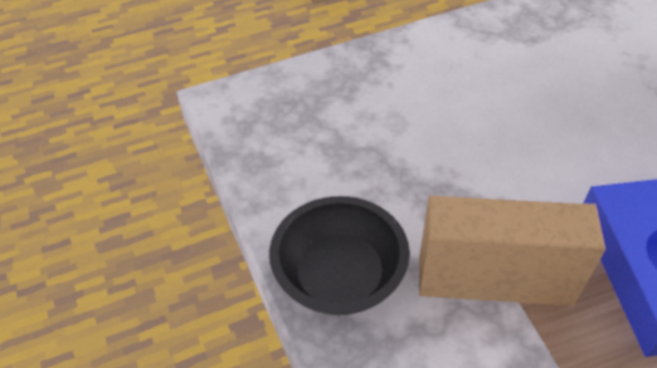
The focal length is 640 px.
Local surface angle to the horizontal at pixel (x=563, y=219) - 0 degrees
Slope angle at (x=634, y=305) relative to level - 90 degrees
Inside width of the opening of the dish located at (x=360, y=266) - 2.2 in
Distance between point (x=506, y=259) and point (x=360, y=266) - 2.8 in
